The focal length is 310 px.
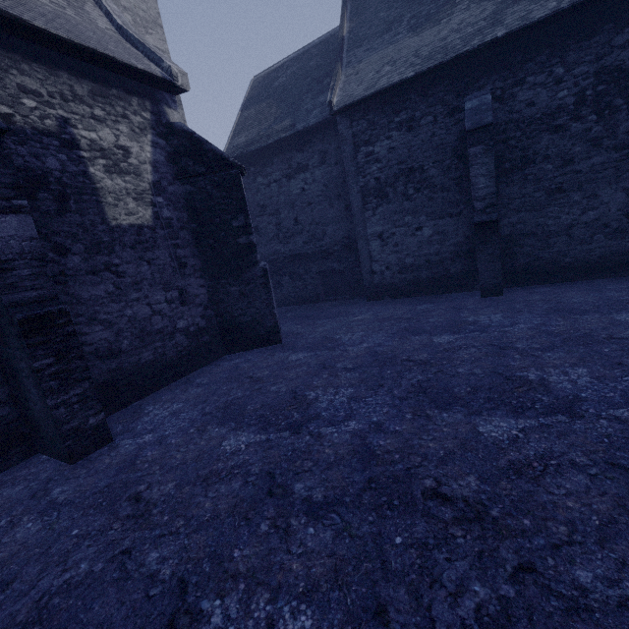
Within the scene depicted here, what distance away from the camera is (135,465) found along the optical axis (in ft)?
14.2

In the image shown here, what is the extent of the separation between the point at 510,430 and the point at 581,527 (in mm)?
1232

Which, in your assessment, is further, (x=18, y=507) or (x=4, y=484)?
(x=4, y=484)

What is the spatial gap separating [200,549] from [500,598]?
7.76 feet

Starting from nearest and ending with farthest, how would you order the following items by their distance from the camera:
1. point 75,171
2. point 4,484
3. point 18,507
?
point 18,507, point 4,484, point 75,171

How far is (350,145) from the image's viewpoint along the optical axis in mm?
11367

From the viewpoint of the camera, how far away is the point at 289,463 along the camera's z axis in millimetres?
3730

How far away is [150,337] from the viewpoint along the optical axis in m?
7.08

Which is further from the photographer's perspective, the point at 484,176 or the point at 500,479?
the point at 484,176

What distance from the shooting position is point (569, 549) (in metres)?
2.21

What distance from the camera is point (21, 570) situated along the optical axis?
297 cm

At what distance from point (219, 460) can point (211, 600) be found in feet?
5.86

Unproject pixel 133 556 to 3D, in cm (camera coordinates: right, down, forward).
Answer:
(-166, 221, 287)

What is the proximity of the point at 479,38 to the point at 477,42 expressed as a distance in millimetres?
147

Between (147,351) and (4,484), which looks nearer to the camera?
(4,484)

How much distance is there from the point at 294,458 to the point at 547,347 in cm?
469

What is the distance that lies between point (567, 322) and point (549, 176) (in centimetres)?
517

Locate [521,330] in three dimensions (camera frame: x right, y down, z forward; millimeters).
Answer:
(4196, 329, 6379)

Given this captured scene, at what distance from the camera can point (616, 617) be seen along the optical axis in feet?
5.94

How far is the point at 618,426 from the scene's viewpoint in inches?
129

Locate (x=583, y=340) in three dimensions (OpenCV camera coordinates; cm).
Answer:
(460, 45, 539)

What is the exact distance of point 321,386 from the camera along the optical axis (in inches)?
222

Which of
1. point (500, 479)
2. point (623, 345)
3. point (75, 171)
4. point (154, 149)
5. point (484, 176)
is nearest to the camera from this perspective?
point (500, 479)
